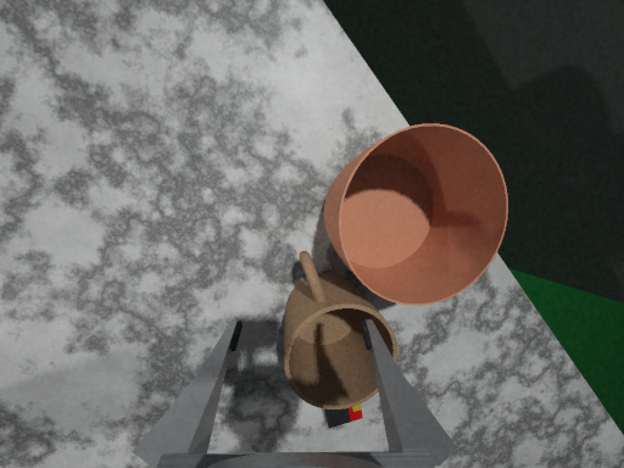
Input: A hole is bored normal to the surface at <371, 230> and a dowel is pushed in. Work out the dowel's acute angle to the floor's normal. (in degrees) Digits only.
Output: 0
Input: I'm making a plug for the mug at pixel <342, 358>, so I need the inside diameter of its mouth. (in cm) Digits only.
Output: 9
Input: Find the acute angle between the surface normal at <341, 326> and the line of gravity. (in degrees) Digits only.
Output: 0
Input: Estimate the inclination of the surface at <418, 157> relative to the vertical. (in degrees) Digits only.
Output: 6
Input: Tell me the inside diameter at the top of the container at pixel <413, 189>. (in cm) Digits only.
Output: 13
